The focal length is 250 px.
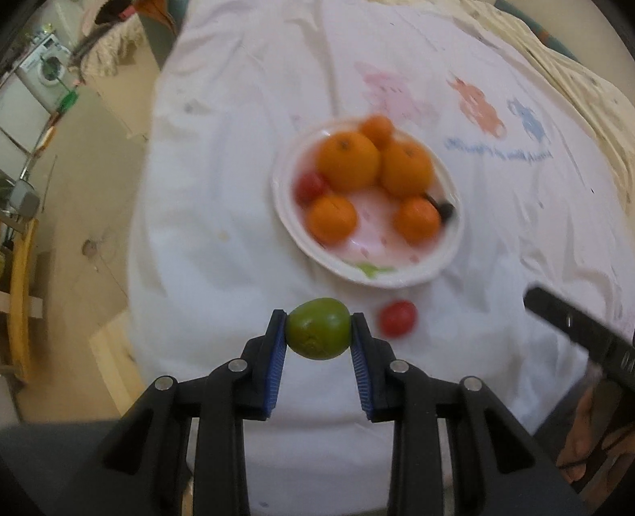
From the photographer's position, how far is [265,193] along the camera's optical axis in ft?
0.756

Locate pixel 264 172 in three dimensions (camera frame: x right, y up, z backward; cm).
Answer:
(-5.4, 8.6, -23.7)

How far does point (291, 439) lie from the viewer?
16.7cm

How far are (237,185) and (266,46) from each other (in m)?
0.301

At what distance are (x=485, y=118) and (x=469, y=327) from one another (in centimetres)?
34.5

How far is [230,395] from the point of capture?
6.2 centimetres

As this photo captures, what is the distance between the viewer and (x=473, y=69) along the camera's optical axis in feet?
1.122

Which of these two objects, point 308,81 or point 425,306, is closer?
point 425,306

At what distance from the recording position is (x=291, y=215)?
220 millimetres

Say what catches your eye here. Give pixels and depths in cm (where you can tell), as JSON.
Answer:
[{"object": "small red tomato", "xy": [310, 187], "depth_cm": 22.2}, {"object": "dark fruit", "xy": [445, 209], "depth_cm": 22.6}, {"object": "green tomato", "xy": [319, 334], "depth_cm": 10.5}, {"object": "loose red tomato", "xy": [397, 318], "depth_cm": 20.0}, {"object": "white plate", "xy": [447, 261]}]

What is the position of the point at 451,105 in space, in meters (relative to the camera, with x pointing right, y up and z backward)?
(0.213, 0.241, -0.298)

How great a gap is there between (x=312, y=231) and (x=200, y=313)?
0.396ft

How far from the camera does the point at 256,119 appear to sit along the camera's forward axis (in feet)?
0.829

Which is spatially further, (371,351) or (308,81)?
(308,81)

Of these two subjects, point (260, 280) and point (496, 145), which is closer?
point (260, 280)

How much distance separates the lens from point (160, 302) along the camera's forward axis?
7.39 inches

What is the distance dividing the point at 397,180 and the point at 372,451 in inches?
10.03

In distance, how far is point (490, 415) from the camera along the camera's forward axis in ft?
0.158
